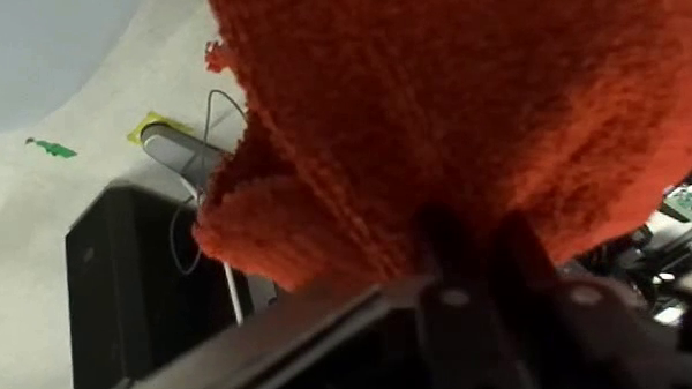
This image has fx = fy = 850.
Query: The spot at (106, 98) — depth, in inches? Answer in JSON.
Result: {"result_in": 58.7}
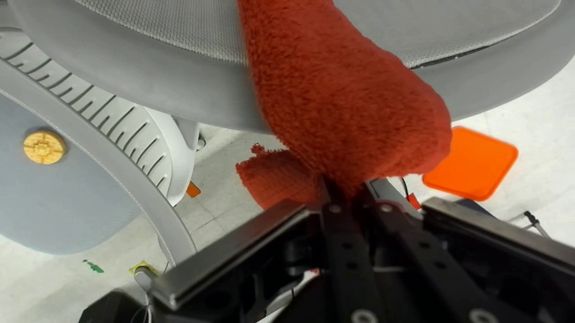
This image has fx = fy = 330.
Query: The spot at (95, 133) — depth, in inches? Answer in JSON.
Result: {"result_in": 11.1}
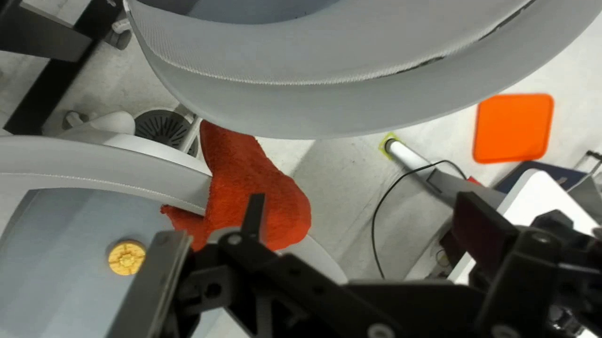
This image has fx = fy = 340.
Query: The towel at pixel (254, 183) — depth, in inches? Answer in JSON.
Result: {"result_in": 12.6}
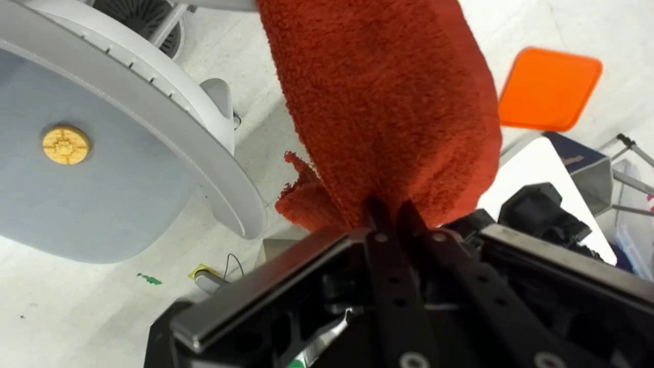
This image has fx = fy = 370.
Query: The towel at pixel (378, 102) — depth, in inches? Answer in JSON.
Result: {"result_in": 6.7}
